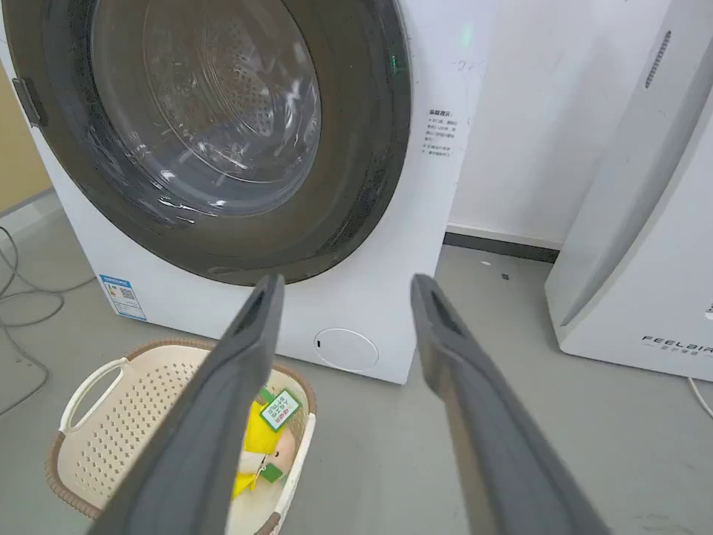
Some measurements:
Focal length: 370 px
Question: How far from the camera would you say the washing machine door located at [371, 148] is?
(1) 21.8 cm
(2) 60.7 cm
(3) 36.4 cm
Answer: (3)

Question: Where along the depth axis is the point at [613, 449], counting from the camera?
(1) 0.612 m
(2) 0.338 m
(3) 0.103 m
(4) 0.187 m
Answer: (1)

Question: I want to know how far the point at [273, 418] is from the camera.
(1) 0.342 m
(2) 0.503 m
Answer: (2)

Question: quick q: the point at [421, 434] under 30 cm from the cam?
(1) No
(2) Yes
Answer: (1)

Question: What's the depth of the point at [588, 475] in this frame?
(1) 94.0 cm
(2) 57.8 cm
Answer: (2)

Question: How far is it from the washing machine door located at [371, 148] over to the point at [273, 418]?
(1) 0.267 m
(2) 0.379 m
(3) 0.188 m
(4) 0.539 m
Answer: (2)

